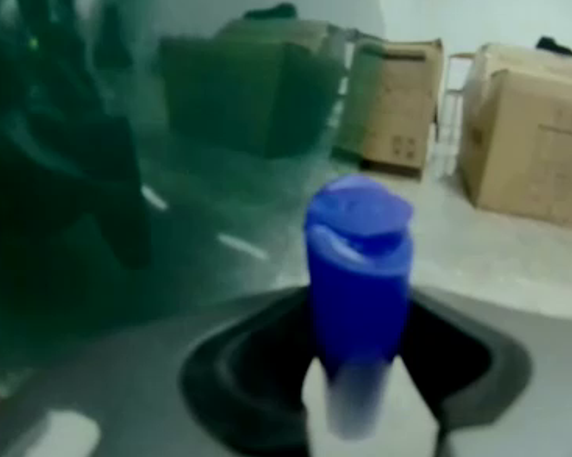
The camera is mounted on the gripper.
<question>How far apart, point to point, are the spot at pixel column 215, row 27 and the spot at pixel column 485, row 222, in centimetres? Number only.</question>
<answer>74.9</answer>
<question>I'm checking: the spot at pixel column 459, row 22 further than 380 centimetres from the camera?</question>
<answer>Nope</answer>
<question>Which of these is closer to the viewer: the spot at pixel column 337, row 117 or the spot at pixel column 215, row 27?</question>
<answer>spot at pixel column 215, row 27</answer>
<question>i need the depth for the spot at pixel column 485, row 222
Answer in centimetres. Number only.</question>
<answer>52.5</answer>
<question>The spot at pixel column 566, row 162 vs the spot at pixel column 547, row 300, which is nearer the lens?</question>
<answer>spot at pixel column 547, row 300</answer>
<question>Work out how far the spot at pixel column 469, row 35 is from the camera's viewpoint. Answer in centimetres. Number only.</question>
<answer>159.4</answer>
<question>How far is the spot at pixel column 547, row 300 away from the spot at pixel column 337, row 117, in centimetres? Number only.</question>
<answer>54.4</answer>
